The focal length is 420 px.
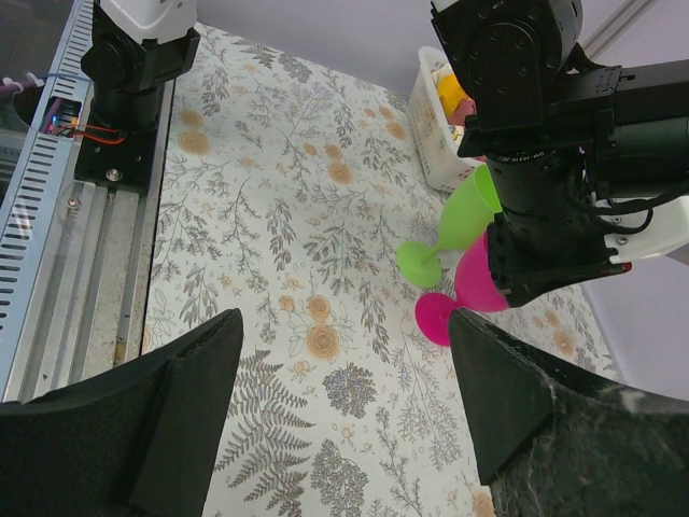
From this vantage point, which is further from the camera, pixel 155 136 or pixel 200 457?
pixel 155 136

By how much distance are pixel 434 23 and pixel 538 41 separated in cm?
5.5

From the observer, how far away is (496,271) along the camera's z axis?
1.131 feet

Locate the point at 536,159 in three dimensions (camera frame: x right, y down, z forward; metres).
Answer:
(0.113, -0.062, 0.252)

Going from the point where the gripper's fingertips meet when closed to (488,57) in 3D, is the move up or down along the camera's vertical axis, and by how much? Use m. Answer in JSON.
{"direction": "up", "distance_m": 0.127}

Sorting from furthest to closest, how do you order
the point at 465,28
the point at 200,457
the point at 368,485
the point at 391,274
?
the point at 391,274 → the point at 368,485 → the point at 465,28 → the point at 200,457

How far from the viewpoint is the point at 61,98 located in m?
0.47

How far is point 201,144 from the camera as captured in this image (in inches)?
20.63

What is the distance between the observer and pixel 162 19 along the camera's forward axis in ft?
1.16

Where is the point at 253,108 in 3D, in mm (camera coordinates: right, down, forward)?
(-135, -221, 598)

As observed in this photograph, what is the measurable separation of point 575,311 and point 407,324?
1.176ft

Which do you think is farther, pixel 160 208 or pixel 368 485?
pixel 160 208

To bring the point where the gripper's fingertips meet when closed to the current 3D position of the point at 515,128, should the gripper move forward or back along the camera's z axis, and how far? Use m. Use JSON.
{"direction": "forward", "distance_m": 0.101}

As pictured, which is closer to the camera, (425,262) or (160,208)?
(160,208)

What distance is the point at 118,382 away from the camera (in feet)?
0.27

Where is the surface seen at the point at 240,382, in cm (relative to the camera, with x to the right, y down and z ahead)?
(-10.3, 11.5, 40.4)

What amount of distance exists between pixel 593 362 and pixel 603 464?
71.1 cm

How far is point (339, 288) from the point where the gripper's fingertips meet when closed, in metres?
0.36

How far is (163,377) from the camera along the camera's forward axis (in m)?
0.09

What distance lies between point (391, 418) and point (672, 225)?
314 mm

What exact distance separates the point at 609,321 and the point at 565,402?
0.79 meters

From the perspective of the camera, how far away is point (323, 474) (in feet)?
1.30

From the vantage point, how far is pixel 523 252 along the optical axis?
33.3cm

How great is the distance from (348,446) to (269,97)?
0.49m

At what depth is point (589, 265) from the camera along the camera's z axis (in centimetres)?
30.5

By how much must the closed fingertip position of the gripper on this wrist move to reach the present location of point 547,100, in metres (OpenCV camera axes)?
(0.110, -0.108, 0.080)

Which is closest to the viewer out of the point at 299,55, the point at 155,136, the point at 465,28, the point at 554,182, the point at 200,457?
the point at 200,457
